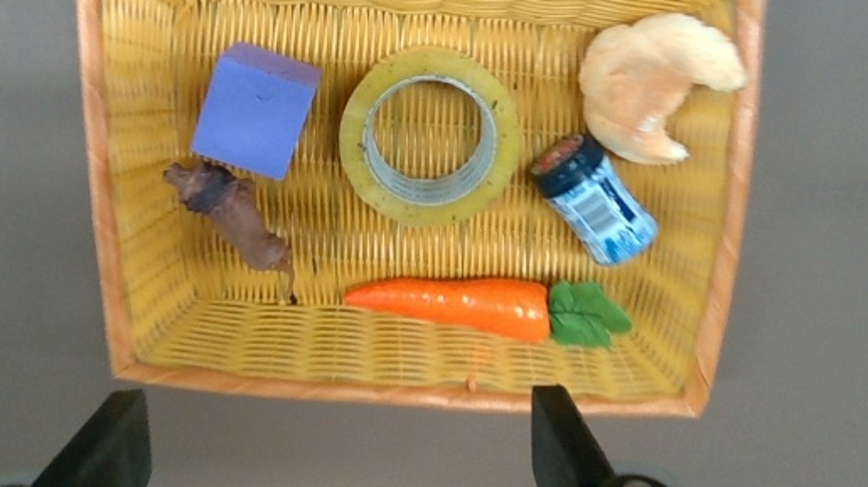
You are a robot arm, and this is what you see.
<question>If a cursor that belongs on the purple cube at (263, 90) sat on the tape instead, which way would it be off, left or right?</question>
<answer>Right</answer>
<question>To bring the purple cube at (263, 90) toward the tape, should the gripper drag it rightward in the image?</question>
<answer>Yes</answer>
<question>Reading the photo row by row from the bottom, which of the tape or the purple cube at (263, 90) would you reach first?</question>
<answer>The tape</answer>
